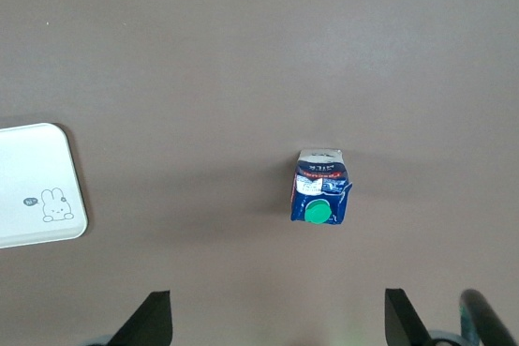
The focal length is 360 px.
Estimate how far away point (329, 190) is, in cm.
45.8
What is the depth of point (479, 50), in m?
0.614
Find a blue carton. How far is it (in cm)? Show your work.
Pixel: (321, 181)
Opposite edges: (294, 182), (349, 189)
Size in the image = sqrt((349 - 294)^2 + (189 - 182)^2) = 55 px
Actual size ≈ 7.0 cm
Distance from the camera = focal length * actual size / size in the image = 360 * 7.0 / 55 = 45.8 cm
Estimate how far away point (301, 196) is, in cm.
45.9
